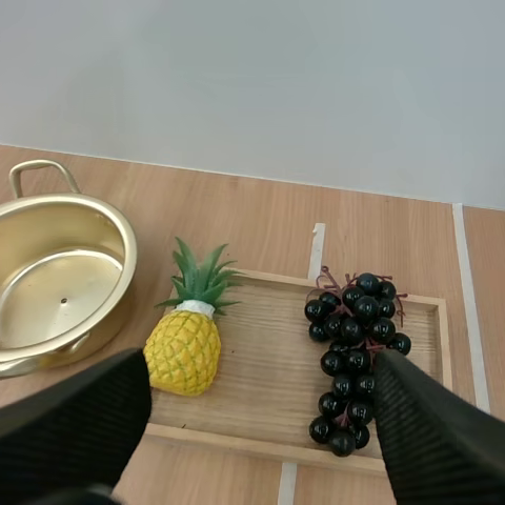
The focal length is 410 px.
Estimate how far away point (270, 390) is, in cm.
35.1
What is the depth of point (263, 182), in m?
0.502
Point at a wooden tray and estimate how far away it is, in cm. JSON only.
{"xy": [257, 410], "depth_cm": 34.1}
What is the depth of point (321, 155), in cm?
46.4
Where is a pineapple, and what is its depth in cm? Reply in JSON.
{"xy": [182, 349], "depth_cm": 30.8}
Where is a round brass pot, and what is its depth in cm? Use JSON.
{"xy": [54, 257], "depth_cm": 41.0}
